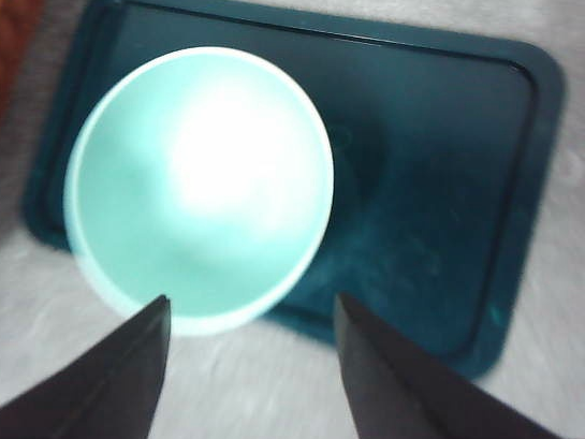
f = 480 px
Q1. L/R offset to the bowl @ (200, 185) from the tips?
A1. left by 2.8 cm

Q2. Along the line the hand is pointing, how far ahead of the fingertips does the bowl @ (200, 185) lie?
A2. 14.4 cm

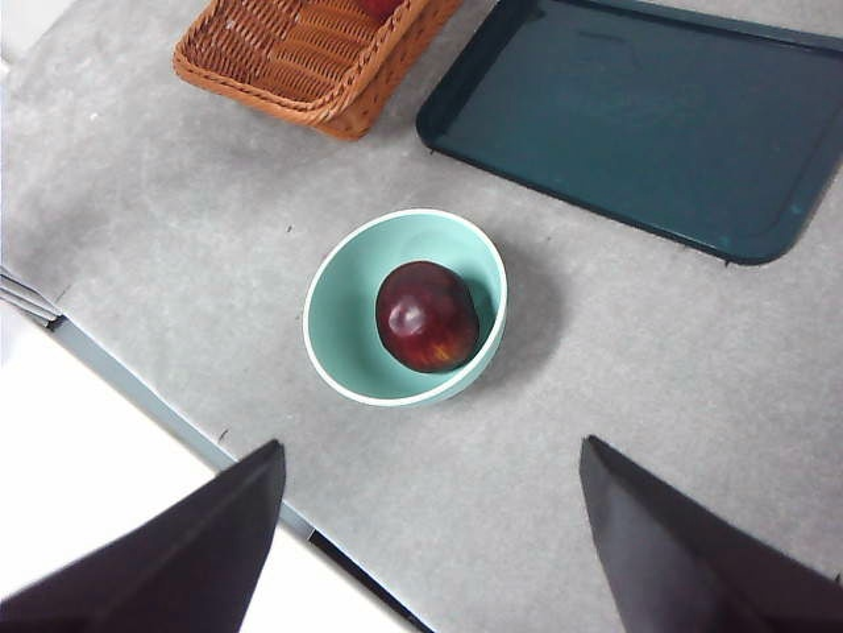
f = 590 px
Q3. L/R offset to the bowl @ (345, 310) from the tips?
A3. left by 5.5 cm

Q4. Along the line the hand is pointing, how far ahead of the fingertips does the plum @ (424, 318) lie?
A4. 19.3 cm

